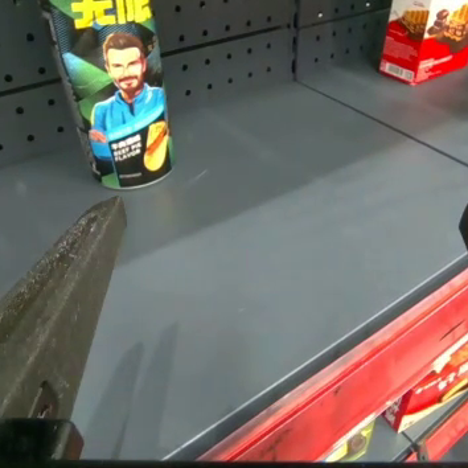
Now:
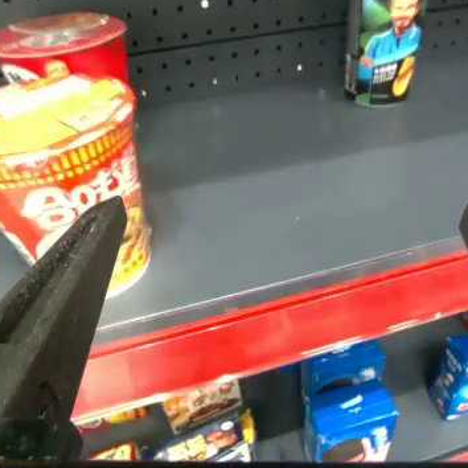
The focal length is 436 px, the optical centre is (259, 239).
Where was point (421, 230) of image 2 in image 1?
[158, 413]
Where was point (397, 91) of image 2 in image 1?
[152, 166]
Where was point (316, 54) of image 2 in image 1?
[50, 119]
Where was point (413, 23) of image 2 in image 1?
[144, 82]
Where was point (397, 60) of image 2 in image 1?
[138, 130]
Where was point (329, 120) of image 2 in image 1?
[60, 221]
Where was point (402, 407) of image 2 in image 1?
out of view
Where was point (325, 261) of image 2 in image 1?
out of view
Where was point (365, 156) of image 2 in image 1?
hidden
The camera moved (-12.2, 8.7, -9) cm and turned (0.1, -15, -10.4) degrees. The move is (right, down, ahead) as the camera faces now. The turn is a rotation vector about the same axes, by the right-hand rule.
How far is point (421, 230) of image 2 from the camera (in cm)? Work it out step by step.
Same point in image 1: (158, 413)
Lens distortion: small
With the camera's turn undone = (158, 413) rotated by (-0.1, 15, 10.4) degrees = (245, 398)
Shift in x = 245 − 421 = -176 px
Pixels from centre = 245 − 259 = -14 px
Depth = (focal length × move right − pixels from centre × move ahead) / shift = (436 × (-12.2) − (-14) × (-9)) / (-176) = (-5319.2 − 126) / (-176) = -5445.2 / (-176) = 30.9 cm
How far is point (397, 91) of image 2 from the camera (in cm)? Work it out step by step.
Same point in image 1: (152, 166)
Lens distortion: small
With the camera's turn undone = (152, 166) rotated by (-0.1, 15, 10.4) degrees = (282, 161)
Shift in x = 282 − 397 = -115 px
Pixels from centre = 282 − 259 = 23 px
Depth = (focal length × move right − pixels from centre × move ahead) / shift = (436 × (-12.2) − 23 × (-9)) / (-115) = (-5319.2 − (-207)) / (-115) = -5112.2 / (-115) = 44.5 cm
